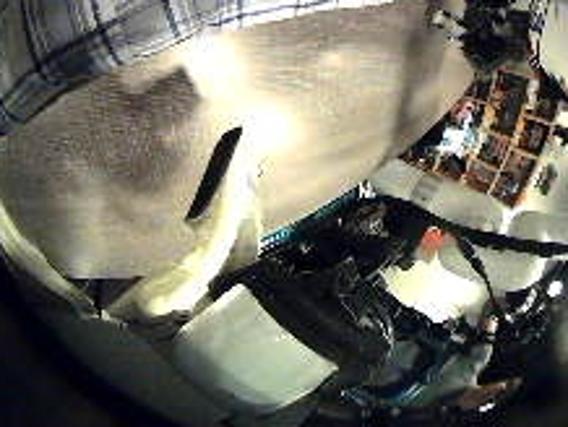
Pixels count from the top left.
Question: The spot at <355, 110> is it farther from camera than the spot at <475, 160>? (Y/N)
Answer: N

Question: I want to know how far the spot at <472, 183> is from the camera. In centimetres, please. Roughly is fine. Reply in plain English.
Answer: The distance from the camera to the spot at <472, 183> is 184 centimeters.

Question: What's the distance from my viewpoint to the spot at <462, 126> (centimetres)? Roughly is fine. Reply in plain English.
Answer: The spot at <462, 126> sits 109 centimeters from the camera.

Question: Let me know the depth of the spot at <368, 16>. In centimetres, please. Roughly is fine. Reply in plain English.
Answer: The spot at <368, 16> appears at a camera distance of 10 centimeters.

